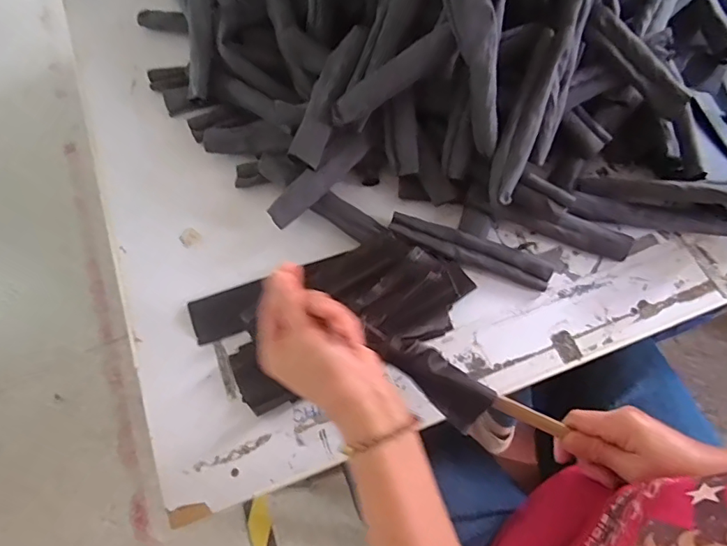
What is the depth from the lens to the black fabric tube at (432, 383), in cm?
42.2
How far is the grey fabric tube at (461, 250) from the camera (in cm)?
55.4
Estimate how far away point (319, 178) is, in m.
0.55
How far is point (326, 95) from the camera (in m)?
0.55
